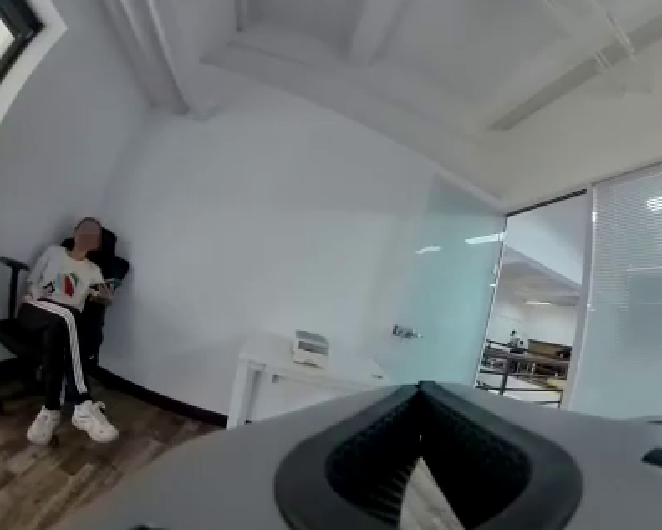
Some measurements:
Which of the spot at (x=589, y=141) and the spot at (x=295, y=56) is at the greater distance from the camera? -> The spot at (x=295, y=56)
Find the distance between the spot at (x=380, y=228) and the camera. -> Around 1.93 metres
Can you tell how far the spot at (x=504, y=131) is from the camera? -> Around 2.30 metres
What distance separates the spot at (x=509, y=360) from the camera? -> Around 2.33 metres
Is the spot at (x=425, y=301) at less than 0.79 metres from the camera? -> No
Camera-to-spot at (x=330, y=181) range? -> Around 1.91 metres
